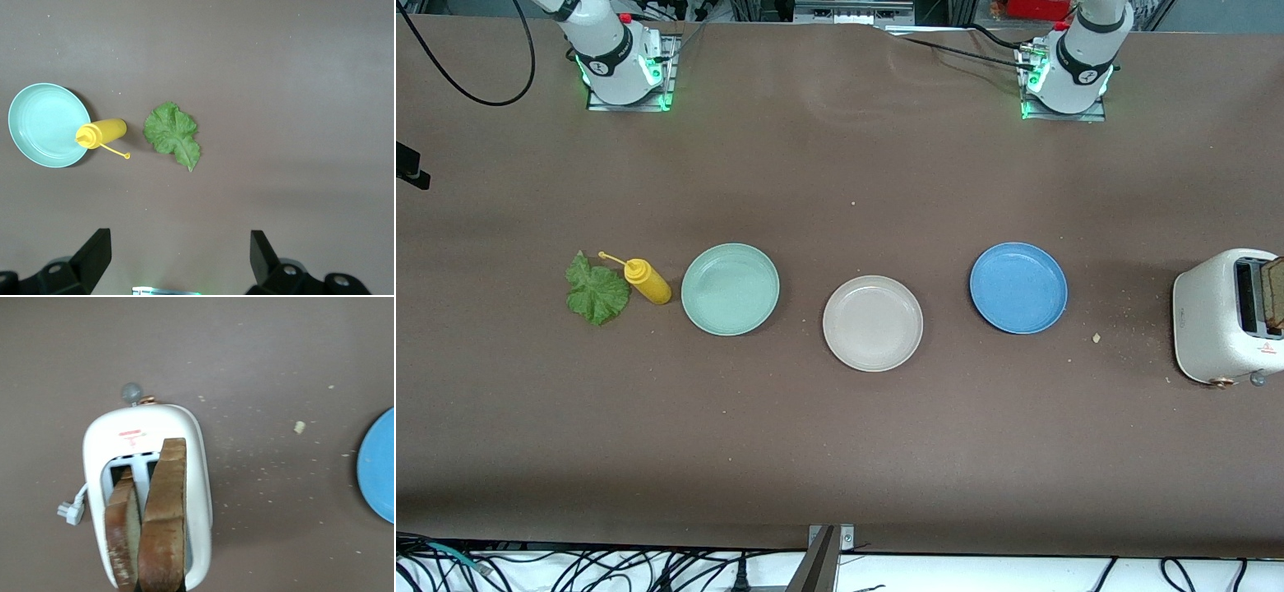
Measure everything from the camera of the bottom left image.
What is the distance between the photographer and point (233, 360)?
19.23 inches

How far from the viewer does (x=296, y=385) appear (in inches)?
19.32

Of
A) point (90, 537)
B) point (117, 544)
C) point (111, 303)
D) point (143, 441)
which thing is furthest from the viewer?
point (90, 537)

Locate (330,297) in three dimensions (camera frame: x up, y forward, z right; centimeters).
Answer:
(21.3, 47.8, 19.3)

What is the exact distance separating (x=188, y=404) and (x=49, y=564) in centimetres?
35.7

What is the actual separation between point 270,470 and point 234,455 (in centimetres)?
6.1

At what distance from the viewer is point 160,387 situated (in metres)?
0.493

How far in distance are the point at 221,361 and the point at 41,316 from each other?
0.283 metres

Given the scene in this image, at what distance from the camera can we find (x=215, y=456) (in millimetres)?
502

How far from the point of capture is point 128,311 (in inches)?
19.02

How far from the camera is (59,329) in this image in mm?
486

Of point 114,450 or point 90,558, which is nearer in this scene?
point 114,450

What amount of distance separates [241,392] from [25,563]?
1.512 feet

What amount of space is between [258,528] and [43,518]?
35.6cm

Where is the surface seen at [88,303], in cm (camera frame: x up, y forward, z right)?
(21.3, 48.2, -16.3)

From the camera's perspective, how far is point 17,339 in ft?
1.603

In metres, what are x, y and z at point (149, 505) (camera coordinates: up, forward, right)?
(-0.026, 0.135, -0.020)

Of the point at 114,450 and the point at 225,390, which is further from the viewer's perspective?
the point at 225,390

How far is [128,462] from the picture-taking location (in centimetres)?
34.6

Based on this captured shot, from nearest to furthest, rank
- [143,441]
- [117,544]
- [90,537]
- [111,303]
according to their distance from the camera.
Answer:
[117,544]
[143,441]
[111,303]
[90,537]

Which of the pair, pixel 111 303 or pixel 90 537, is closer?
pixel 111 303

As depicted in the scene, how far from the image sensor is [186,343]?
487 millimetres

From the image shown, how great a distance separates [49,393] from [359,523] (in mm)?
531
